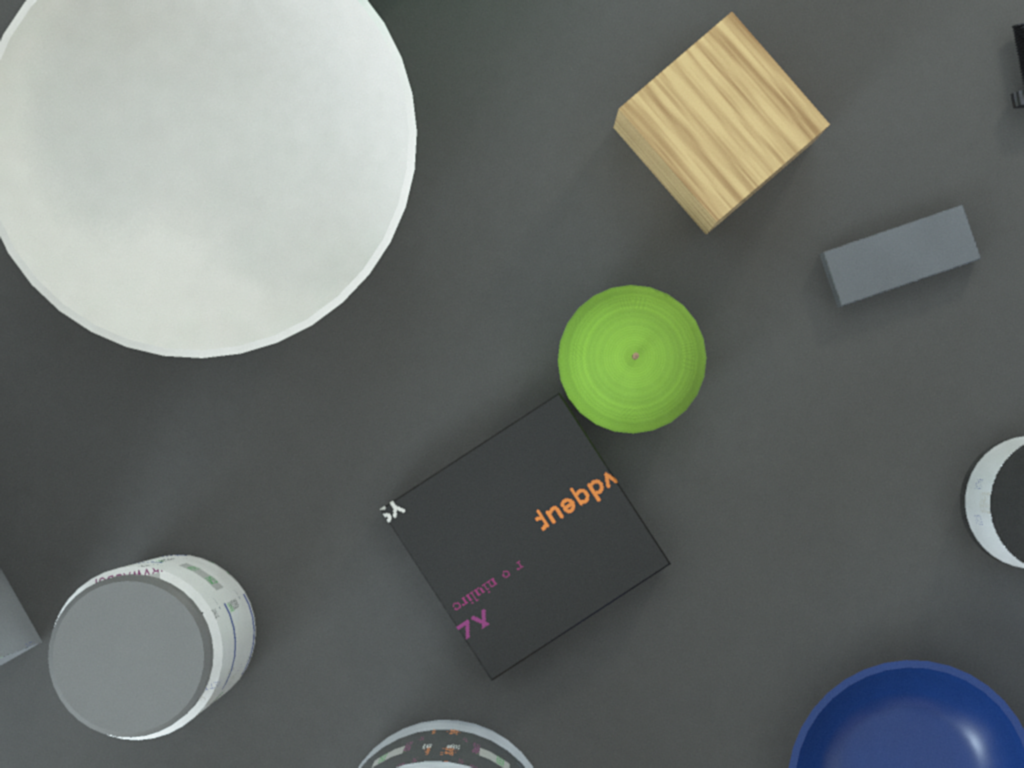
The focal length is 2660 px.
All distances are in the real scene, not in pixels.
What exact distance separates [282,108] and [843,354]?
259mm

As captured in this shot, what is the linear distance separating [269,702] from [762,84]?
1.081ft

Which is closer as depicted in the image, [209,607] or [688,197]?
[209,607]

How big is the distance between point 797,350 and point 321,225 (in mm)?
207

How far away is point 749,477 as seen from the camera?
1.124 m

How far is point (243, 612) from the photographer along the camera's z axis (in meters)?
1.084

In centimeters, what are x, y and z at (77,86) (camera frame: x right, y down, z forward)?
(-18.1, -12.4, 111.0)

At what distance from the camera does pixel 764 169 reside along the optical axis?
3.502 feet

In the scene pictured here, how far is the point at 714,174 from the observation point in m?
1.067

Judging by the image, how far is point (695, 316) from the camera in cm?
112.6

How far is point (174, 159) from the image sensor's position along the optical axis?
1.124 meters

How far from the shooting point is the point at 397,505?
1097 millimetres

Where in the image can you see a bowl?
(201,163)

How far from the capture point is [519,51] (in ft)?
3.705

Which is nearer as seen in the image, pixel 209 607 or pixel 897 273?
pixel 209 607

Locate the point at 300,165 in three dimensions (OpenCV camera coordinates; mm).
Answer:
(-89, -92, 1124)

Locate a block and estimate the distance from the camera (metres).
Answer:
(900, 256), 1.112 metres

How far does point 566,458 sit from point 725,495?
7.5 cm
